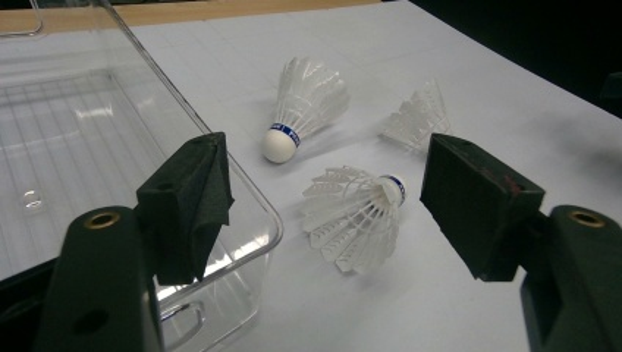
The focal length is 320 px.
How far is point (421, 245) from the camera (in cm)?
21.8
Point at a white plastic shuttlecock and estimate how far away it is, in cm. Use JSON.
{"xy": [311, 99], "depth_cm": 24.1}
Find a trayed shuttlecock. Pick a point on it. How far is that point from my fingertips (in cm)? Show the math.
Where the fingertips would meet: pixel (325, 162), depth ≈ 10.8 cm
Trayed shuttlecock: pixel (420, 121), depth ≈ 25.9 cm
Ahead = object depth - fingertip depth = 25.9 - 10.8 = 15.1 cm
Right of the fingertips ≈ 8.4 cm
Down from the fingertips ≈ -4.1 cm
Straight-line distance = sqrt(ahead^2 + right^2 + down^2) = sqrt(15.1^2 + 8.4^2 + (-4.1)^2) = 17.8 cm
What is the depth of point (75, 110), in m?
0.24
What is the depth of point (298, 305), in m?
0.17
